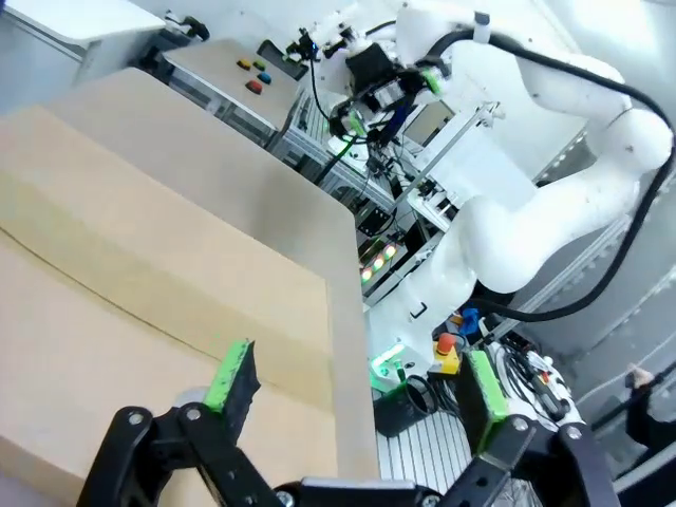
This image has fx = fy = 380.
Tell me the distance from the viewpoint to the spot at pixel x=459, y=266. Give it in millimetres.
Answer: About 633 millimetres.
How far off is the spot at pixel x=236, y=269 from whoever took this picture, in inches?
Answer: About 11.2 inches.
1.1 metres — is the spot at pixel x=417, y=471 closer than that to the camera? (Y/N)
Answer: Y.
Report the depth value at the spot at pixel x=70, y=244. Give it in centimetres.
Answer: About 20.7 centimetres.
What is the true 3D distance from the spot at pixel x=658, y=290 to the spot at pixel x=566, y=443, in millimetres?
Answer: About 2785 millimetres.
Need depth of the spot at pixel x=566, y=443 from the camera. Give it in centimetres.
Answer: About 8.5 centimetres.
